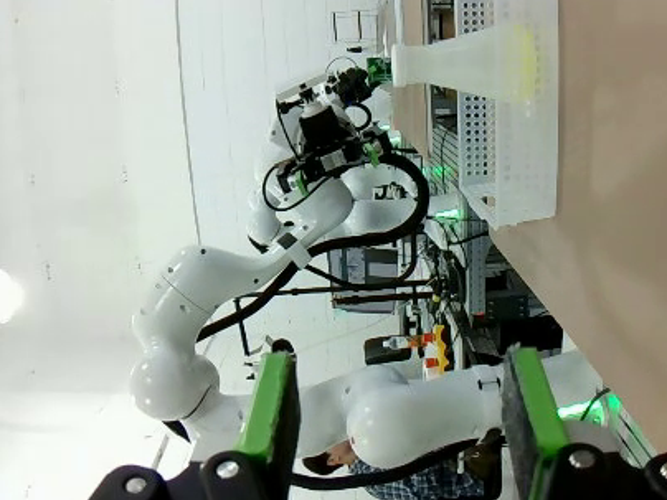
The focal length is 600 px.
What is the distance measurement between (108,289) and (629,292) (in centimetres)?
451.6

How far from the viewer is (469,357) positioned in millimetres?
1962

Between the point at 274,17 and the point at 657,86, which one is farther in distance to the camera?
the point at 274,17

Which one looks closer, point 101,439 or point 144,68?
point 101,439

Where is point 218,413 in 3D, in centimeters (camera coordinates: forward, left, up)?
(85.0, 17.1, -24.1)

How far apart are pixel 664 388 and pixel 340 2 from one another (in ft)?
13.229

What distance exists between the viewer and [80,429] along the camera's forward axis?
11.994 feet

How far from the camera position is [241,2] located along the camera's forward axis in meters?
3.930

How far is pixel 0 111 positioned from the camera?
12.950ft

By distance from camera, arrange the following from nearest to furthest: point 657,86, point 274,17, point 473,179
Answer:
point 657,86 < point 473,179 < point 274,17

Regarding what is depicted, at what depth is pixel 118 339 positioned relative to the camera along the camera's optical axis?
4.649m

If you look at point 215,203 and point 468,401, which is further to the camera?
point 215,203

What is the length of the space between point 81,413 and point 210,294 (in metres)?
3.538

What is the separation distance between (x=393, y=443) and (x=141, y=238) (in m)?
3.925

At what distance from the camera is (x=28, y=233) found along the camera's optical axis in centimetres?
424.9

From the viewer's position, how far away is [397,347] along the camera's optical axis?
4.206 m

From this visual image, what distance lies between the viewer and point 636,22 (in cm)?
41.4

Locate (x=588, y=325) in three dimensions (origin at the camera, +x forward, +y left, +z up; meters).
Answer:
(0.580, -0.264, -0.082)

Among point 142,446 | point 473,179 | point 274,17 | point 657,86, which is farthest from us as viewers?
point 274,17

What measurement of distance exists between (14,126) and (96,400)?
6.885 ft

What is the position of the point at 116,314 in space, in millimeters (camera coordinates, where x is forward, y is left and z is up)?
(4570, 1742, -524)

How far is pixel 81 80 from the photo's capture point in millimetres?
3967

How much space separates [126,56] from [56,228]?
1404 millimetres
